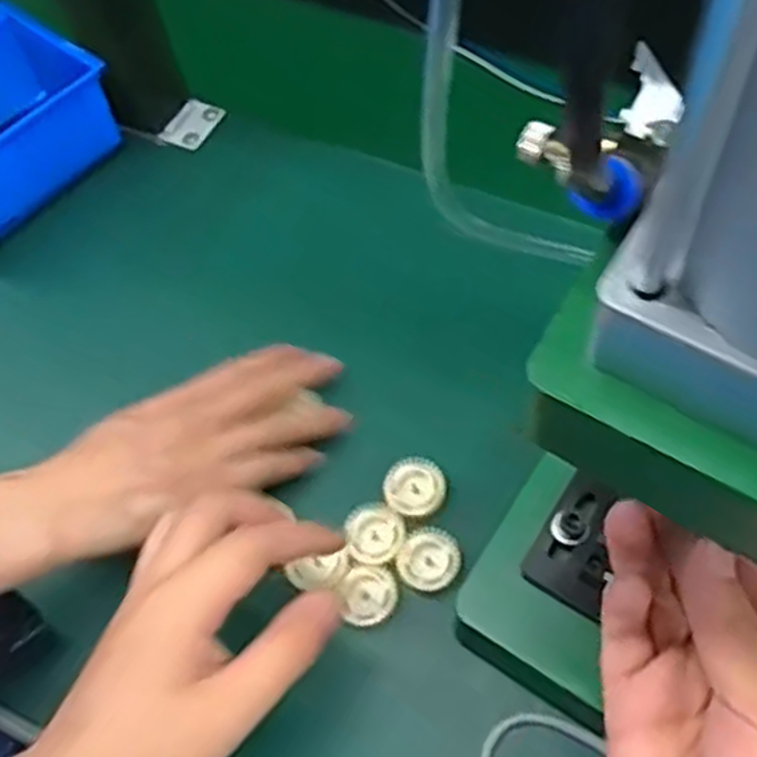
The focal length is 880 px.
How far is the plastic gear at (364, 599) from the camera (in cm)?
43.9
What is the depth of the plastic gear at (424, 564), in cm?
44.5
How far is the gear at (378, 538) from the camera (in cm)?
45.7
